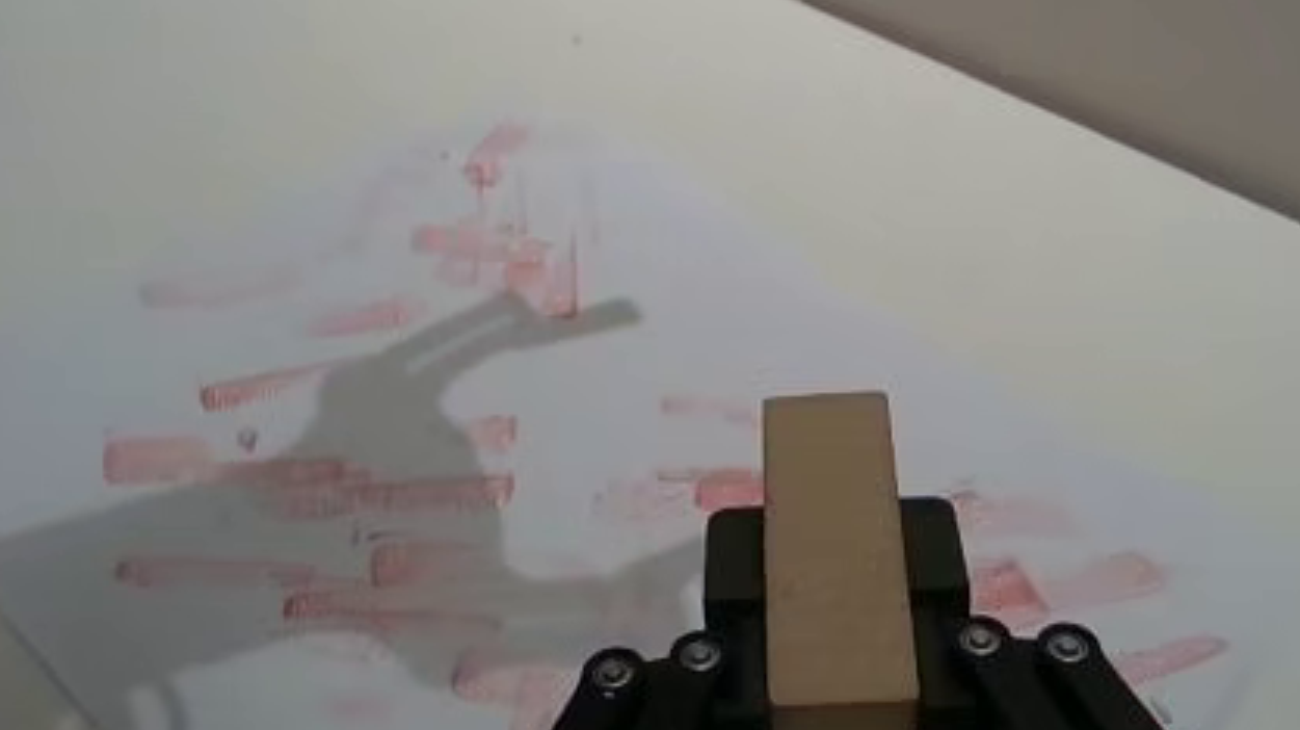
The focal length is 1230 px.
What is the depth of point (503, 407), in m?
0.314
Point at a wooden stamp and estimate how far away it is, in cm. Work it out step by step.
Position in the image: (833, 569)
Edges: (765, 597), (911, 590)
Size in the image = sqrt((911 - 765)**2 + (597 - 590)**2) = 146 px
Real size ~ 1.8 cm
Distance = focal length * real size / size in the image = 1230 * 1.8 / 146 = 15.2 cm
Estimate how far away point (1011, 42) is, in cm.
46.8
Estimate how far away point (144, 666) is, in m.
0.263
